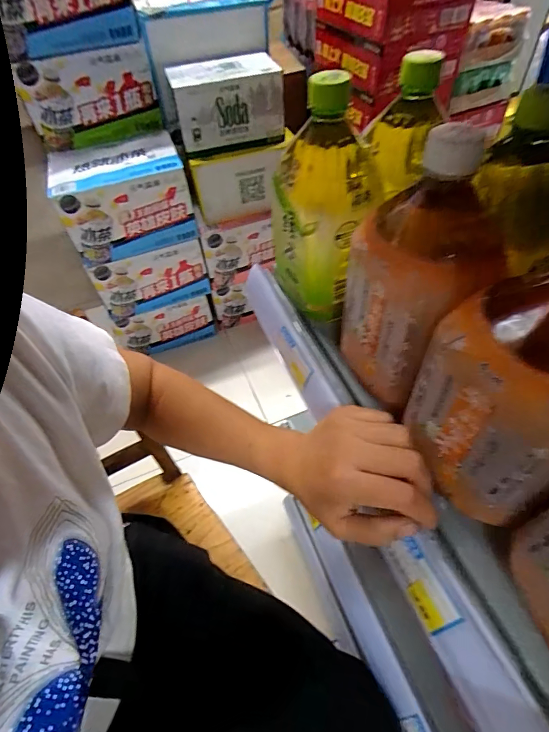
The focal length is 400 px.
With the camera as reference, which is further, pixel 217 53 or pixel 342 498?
pixel 217 53

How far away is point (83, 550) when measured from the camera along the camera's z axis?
0.293m

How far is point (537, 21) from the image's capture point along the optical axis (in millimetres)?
1157

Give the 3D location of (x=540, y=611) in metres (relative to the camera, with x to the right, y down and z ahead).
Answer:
(0.152, 0.140, 0.226)

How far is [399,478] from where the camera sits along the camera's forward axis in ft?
0.864

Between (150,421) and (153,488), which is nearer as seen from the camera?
(150,421)

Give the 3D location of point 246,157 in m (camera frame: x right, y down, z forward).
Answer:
(-0.081, -0.609, 1.162)

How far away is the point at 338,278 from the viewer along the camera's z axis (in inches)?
14.12

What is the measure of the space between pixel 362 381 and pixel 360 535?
0.410 feet

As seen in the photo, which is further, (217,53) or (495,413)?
(217,53)

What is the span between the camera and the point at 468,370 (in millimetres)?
204

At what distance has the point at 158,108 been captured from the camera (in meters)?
1.164

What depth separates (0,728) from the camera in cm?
22.2

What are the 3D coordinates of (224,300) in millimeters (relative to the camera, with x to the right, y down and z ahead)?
(-192, -248, 1515)

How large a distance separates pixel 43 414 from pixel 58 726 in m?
0.191

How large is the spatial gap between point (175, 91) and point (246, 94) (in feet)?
0.610

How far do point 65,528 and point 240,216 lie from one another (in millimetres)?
1217

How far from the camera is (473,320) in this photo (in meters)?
0.199

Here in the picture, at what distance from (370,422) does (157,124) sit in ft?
4.160

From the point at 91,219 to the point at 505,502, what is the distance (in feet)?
3.833

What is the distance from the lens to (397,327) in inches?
10.46

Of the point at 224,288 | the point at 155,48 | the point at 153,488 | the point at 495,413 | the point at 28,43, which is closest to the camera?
the point at 495,413

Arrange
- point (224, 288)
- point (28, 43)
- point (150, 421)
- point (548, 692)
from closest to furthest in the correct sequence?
point (548, 692)
point (150, 421)
point (28, 43)
point (224, 288)
